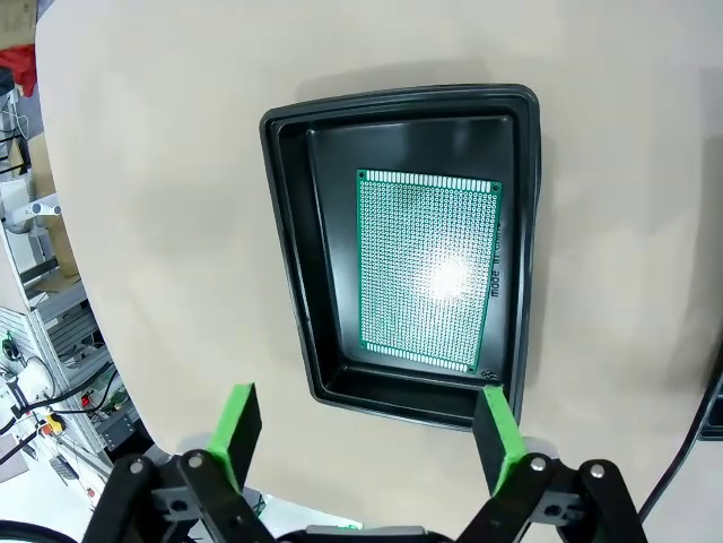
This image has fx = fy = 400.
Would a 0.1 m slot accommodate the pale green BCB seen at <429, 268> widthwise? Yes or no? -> Yes.
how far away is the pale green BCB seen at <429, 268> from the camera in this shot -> 0.229 m.
